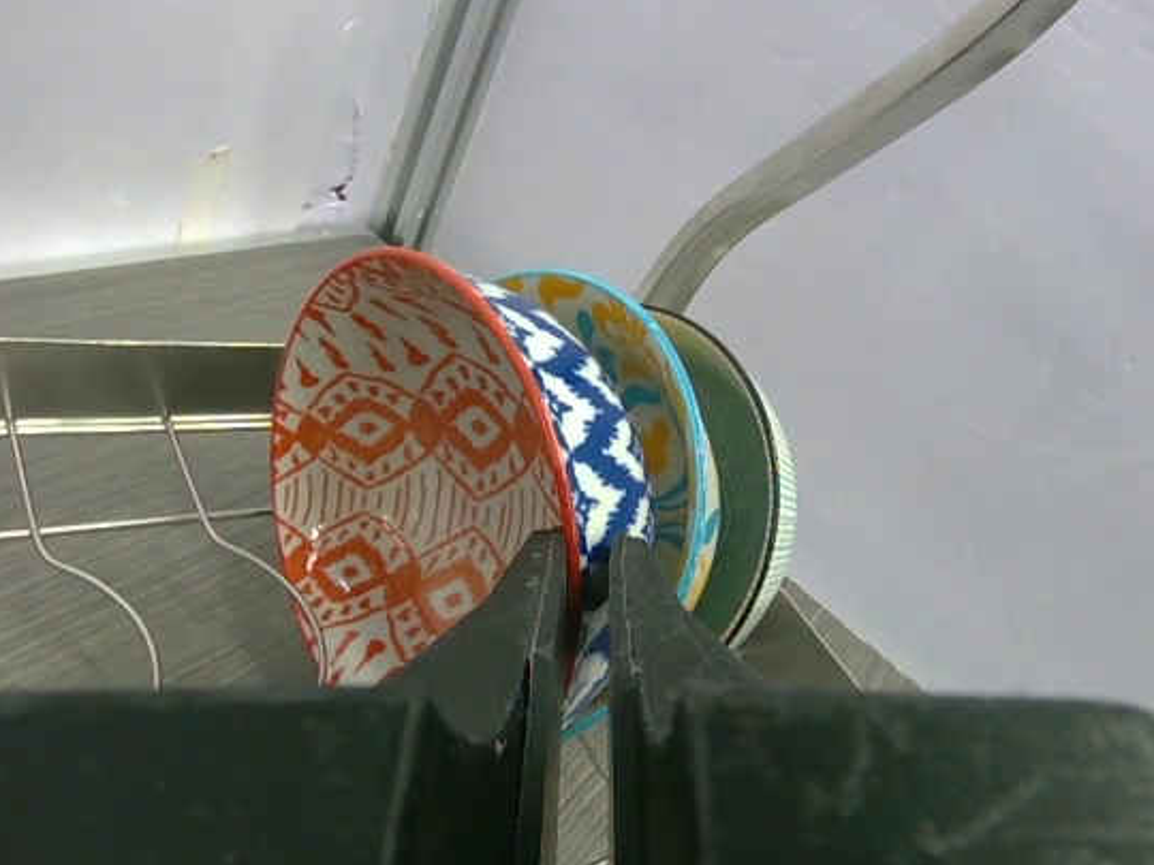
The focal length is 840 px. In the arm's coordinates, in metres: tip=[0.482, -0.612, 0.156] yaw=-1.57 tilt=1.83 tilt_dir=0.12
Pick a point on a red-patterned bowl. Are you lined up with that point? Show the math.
Red-patterned bowl: at (417, 458)
Where the gripper would land if lowered vertically: (580, 556)
Offset right in the image ≈ -0.029 m
Offset up in the image ≈ 0.065 m
Image right, in the arm's axes = (cos(yaw), sin(yaw)) = (cos(-1.57), sin(-1.57)) = (0.001, -1.000)
Image up, in the arm's axes = (-sin(yaw), cos(yaw)) = (1.000, 0.001)
Move = offset right × image right + offset up × image up = -0.029 × (0.001, -1.000) + 0.065 × (1.000, 0.001) = (0.065, 0.029) m
Target = tip + move = (0.482, -0.612) + (0.065, 0.029) = (0.547, -0.583) m
Distance to move = √(0.065² + 0.029²) = 0.071 m
Lined up (within 0.02 m)? 0.071 ≥ 0.02, so no
